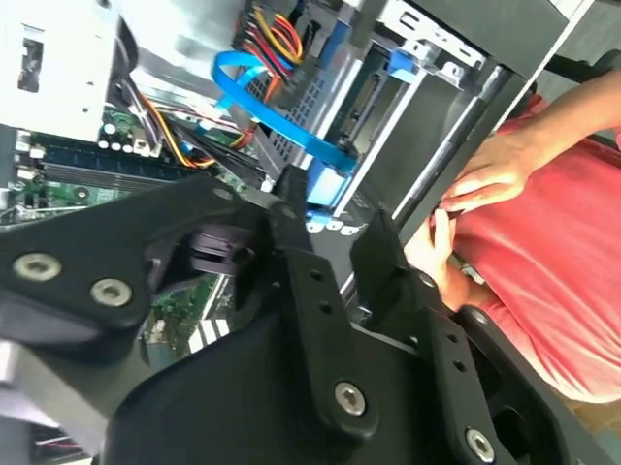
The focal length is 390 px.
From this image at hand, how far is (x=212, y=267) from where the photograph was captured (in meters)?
0.107

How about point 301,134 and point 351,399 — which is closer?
point 351,399

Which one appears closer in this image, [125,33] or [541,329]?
[125,33]

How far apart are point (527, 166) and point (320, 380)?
0.557m

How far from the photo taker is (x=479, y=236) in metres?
0.821

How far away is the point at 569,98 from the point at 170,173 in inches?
23.42

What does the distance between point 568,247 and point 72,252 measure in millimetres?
808

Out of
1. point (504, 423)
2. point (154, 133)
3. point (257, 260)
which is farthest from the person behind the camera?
point (154, 133)

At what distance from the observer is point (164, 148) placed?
31.8 cm

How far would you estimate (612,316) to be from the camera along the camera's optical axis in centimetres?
65.1

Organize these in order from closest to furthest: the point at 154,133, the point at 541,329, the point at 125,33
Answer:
the point at 125,33 < the point at 154,133 < the point at 541,329

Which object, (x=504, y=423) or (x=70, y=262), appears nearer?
(x=70, y=262)

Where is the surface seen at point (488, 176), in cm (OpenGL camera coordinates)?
(23.2, 7.0, -49.5)

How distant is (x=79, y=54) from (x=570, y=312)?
823 mm

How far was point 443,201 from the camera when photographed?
519mm

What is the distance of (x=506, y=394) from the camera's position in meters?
0.094

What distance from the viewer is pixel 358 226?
285 mm

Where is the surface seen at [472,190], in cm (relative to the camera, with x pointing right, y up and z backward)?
(21.5, 5.3, -50.5)

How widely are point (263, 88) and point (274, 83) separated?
13 mm

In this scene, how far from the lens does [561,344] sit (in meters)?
0.719

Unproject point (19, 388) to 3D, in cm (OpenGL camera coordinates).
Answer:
(-4.7, -2.6, -6.2)

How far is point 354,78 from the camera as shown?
0.695 ft

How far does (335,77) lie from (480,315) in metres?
0.160
